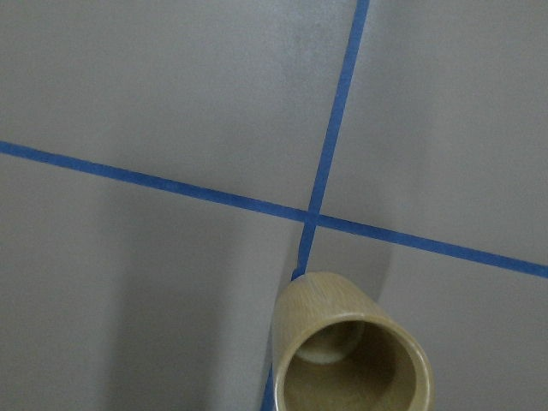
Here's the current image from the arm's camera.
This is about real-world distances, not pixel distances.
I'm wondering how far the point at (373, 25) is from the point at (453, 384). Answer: About 31 centimetres apart.
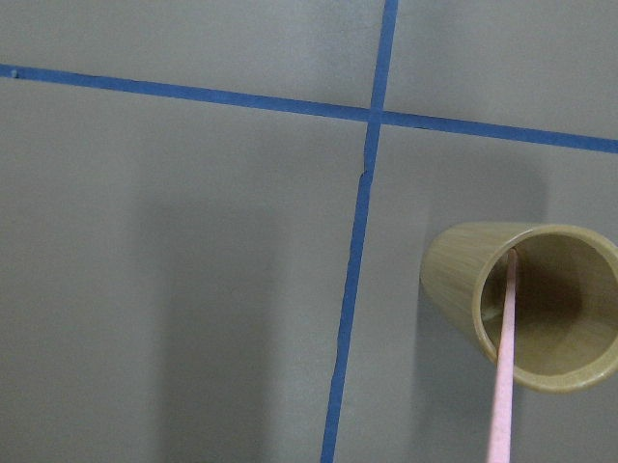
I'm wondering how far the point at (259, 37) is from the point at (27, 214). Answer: About 23 centimetres apart.
